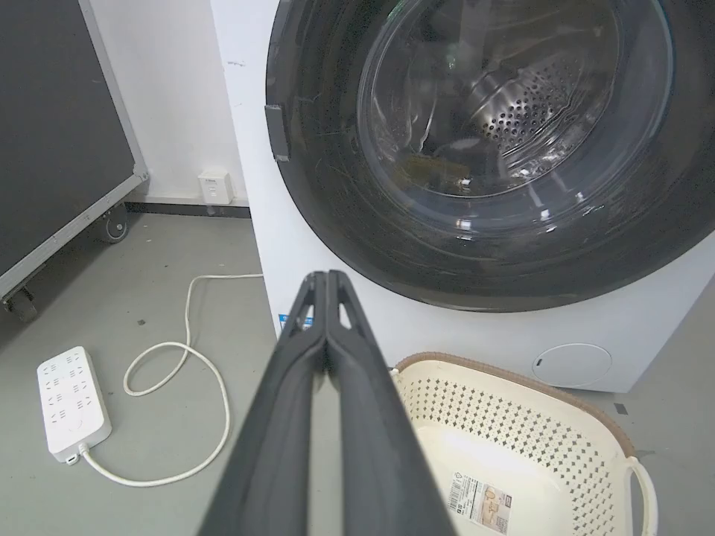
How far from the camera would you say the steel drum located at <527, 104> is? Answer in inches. Estimated at 16.3 in.
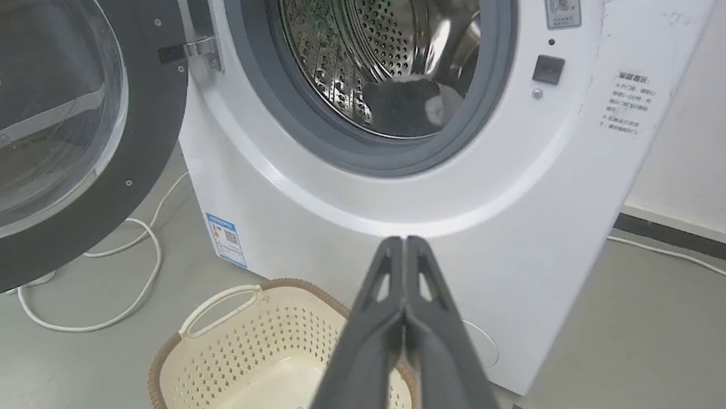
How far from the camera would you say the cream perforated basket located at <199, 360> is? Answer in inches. Estimated at 21.5 in.
